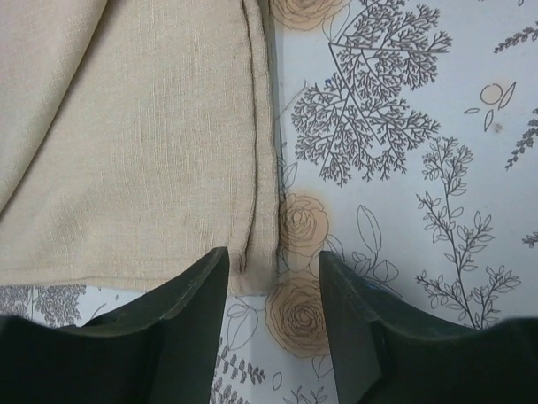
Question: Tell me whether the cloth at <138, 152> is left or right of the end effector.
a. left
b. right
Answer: a

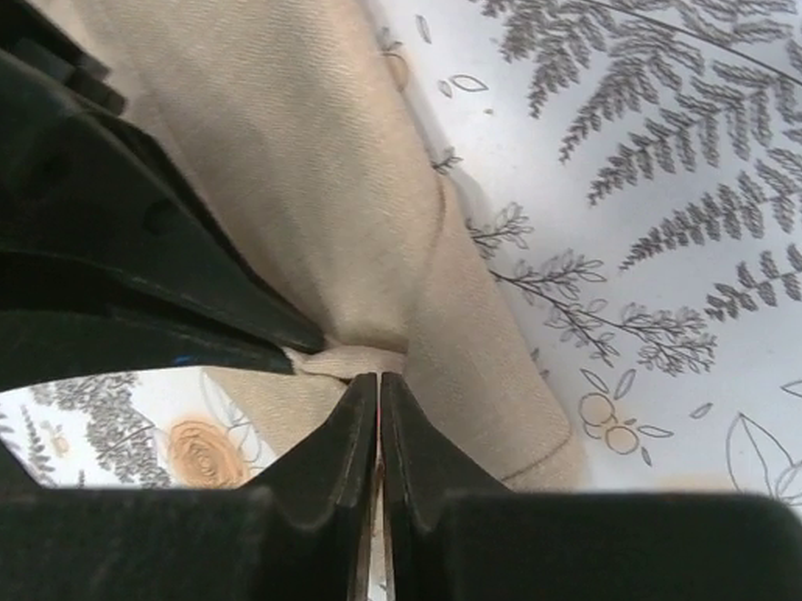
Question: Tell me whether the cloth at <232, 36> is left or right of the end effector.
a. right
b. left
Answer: b

